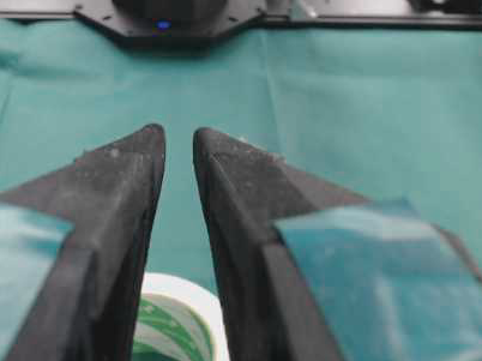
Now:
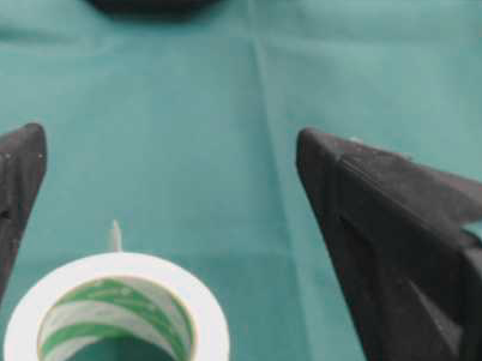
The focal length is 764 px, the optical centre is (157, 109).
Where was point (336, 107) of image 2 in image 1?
[346, 138]
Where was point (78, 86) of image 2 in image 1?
[101, 120]
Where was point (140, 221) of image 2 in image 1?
[162, 246]
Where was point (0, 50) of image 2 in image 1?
[27, 87]
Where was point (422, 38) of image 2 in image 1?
[429, 73]
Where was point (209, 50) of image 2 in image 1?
[224, 86]
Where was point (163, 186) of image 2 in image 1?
[183, 214]
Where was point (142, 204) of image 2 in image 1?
[163, 231]
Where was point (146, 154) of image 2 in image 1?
[167, 183]
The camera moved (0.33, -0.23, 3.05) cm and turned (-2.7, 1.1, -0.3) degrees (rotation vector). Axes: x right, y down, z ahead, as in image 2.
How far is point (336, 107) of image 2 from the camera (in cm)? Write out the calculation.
In image 1: (346, 138)
Lens distortion: small
Corrected for the turn = (346, 138) rotated by (2.7, -1.1, 0.3) degrees = (330, 103)
Parallax in x = 330 - 336 = -6 px, too small to triangulate
Depth by eye ≈ 54.8 cm
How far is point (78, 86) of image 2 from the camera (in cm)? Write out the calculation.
In image 1: (101, 120)
Lens distortion: small
Corrected for the turn = (101, 120) rotated by (2.7, -1.1, 0.3) degrees = (86, 84)
Parallax in x = 86 - 78 = 8 px, too small to triangulate
Depth by eye ≈ 55.5 cm
